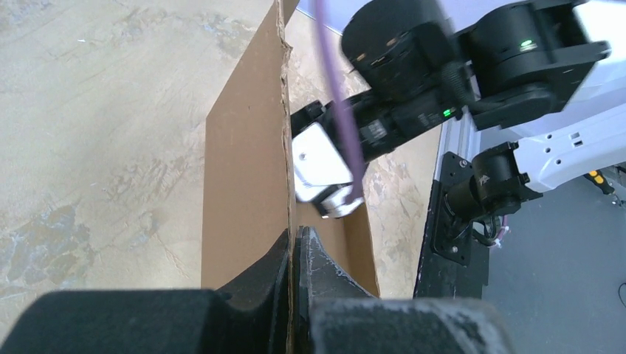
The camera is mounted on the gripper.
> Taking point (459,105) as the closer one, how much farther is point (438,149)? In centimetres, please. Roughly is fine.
35 cm.
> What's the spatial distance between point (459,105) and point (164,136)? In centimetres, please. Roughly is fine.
35 cm.
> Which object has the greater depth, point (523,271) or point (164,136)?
Point (523,271).
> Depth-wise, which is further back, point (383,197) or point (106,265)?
Point (383,197).
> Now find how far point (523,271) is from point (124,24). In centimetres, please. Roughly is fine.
74 cm.
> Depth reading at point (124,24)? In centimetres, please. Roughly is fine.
45 cm.
